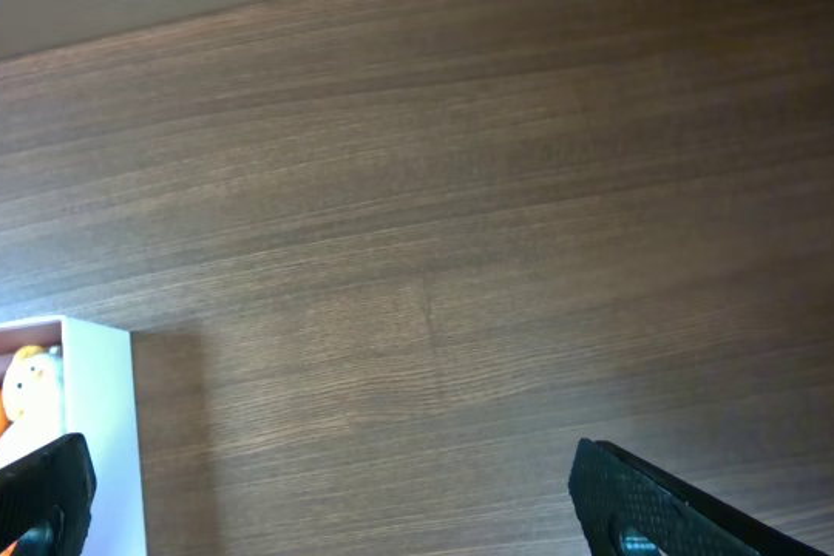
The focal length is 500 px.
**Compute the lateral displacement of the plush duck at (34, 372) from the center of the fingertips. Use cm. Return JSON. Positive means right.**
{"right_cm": -22.1}

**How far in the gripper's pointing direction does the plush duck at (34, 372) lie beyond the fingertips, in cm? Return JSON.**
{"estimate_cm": 21.9}

